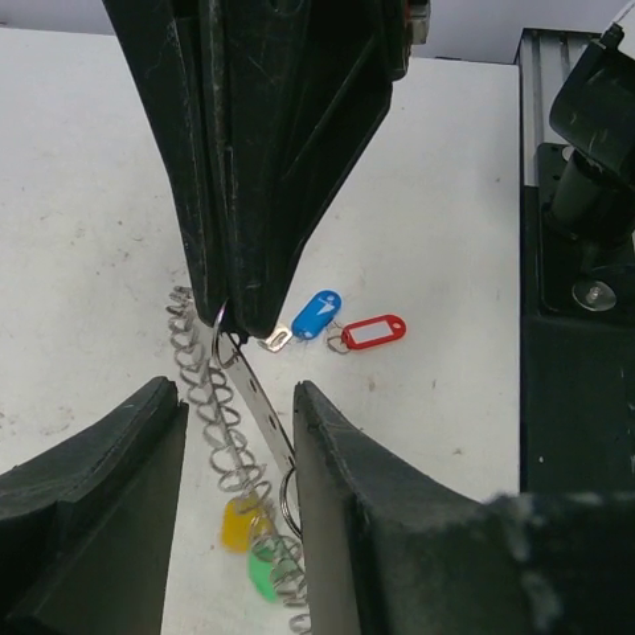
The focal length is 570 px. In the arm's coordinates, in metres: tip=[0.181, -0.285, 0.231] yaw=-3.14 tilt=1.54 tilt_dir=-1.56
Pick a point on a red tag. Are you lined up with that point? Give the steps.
Red tag: pixel (367, 334)
Going straight down, the gripper lands at: (267, 592)
Gap right in the picture ≈ 0.072 m
Gap up in the picture ≈ 0.175 m
Picture right, in the arm's axes = (cos(yaw), sin(yaw)) = (cos(-3.14), sin(-3.14)) = (-1.000, -0.002)
Picture up, in the arm's axes = (-sin(yaw), cos(yaw)) = (0.002, -1.000)
Move = gap right * picture right + gap up * picture up = 0.072 * (-1.000, -0.002) + 0.175 * (0.002, -1.000) = (-0.072, -0.175) m
Target = tip + move = (0.181, -0.285) + (-0.072, -0.175) = (0.109, -0.460) m
Length of the move = sqrt((-0.072)^2 + (-0.175)^2) = 0.189 m
Lined up (within 0.02 m)? 0.189 >= 0.02, so no
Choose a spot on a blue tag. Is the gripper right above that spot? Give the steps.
Blue tag: pixel (324, 304)
Going straight down, the gripper lands at: (267, 592)
Gap right in the picture ≈ 0.043 m
Gap up in the picture ≈ 0.202 m
Picture right, in the arm's axes = (cos(yaw), sin(yaw)) = (cos(-3.14), sin(-3.14)) = (-1.000, -0.002)
Picture up, in the arm's axes = (-sin(yaw), cos(yaw)) = (0.002, -1.000)
Move = gap right * picture right + gap up * picture up = 0.043 * (-1.000, -0.002) + 0.202 * (0.002, -1.000) = (-0.043, -0.202) m
Target = tip + move = (0.181, -0.285) + (-0.043, -0.202) = (0.138, -0.487) m
Length of the move = sqrt((-0.043)^2 + (-0.202)^2) = 0.207 m
Lined up (within 0.02 m)? 0.207 >= 0.02, so no
